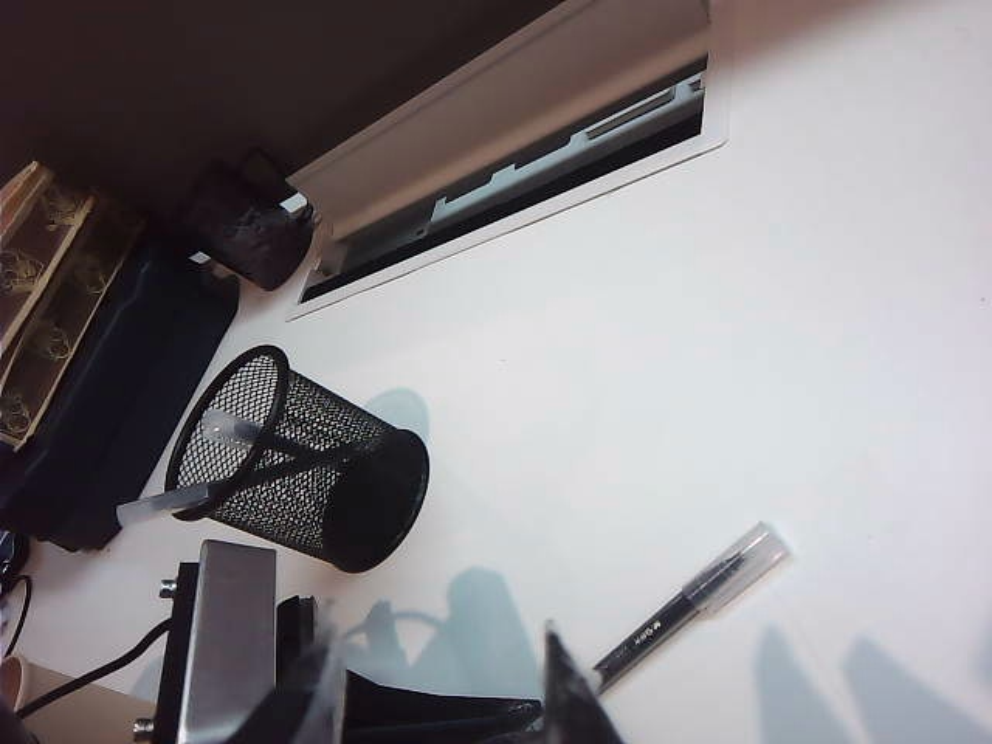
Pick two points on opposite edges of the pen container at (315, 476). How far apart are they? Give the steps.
Actual span ≈ 12.8 cm
Edge pixels: (188, 420), (422, 497)
Apparent span = √((422 - 188)² + (497 - 420)²) = 246 px
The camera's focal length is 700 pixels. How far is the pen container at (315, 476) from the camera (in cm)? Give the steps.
Depth = focal length × actual span / apparent span = 700 × 12.8 / 246 = 36.4 cm
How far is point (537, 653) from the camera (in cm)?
27.9
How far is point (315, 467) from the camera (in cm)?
33.7
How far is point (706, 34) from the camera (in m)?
0.409
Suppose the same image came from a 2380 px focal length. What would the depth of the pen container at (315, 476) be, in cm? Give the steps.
Depth = focal length × actual span / apparent span = 2380 × 12.8 / 246 = 123.8 cm
